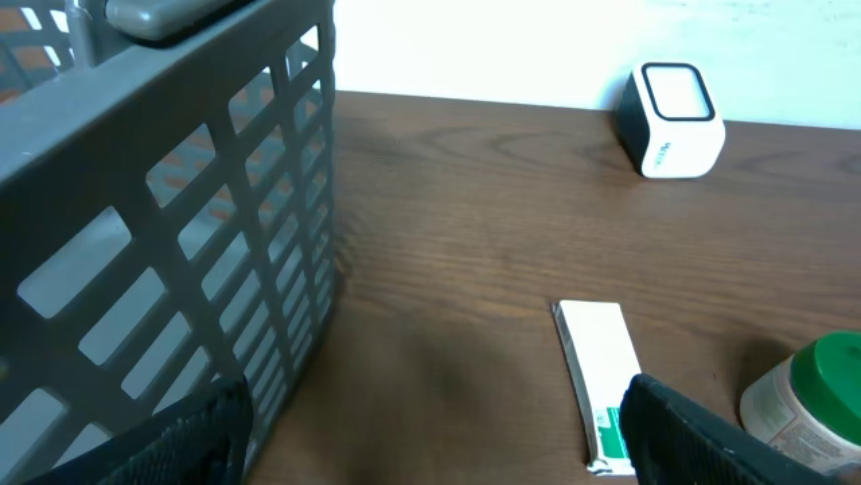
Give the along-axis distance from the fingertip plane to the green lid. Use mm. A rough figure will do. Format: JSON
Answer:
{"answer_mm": 130}
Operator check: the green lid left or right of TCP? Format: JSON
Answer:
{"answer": "right"}
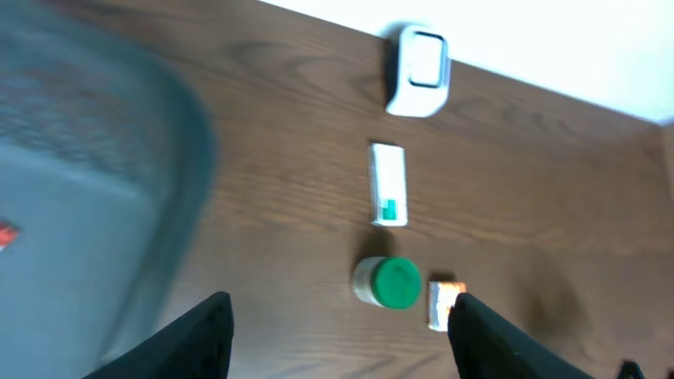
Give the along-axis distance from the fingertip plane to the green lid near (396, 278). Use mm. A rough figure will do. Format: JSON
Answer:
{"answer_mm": 273}
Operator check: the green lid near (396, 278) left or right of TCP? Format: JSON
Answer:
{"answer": "right"}
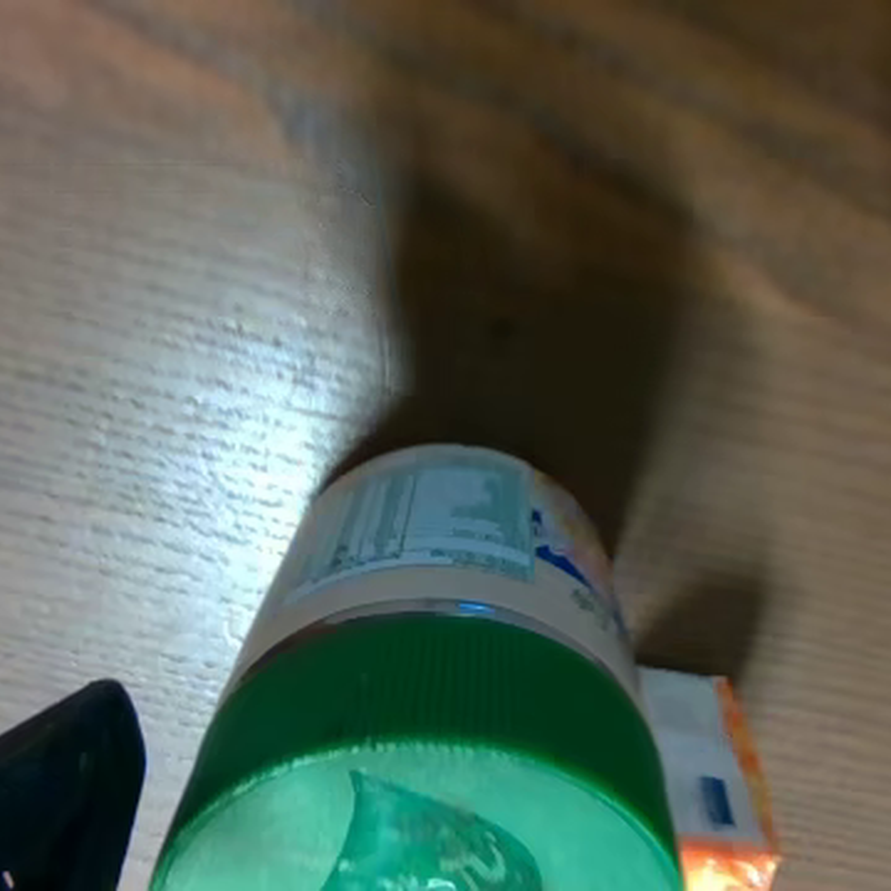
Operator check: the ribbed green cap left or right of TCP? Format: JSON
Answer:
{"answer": "left"}
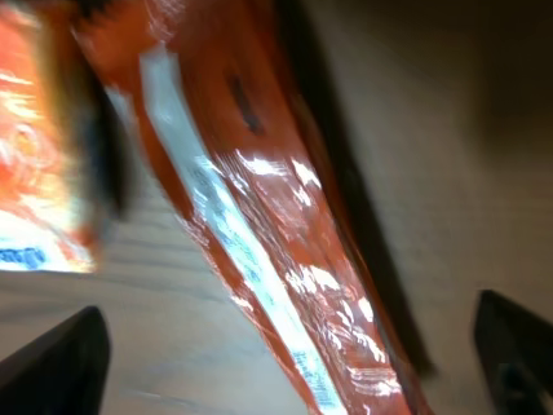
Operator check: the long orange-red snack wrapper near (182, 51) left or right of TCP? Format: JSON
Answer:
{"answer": "left"}
